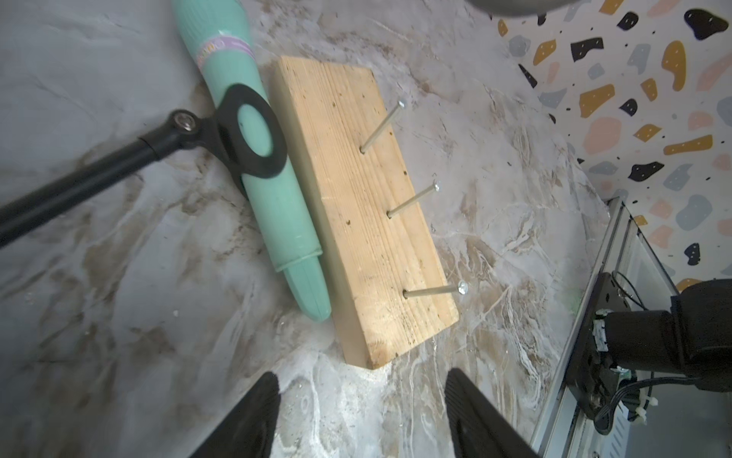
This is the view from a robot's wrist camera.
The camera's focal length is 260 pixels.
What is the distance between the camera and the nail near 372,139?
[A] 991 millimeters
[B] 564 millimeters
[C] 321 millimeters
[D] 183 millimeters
[D] 183 millimeters
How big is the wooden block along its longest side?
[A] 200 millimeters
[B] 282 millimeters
[A] 200 millimeters
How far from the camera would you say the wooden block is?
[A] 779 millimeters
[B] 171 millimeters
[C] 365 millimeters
[B] 171 millimeters
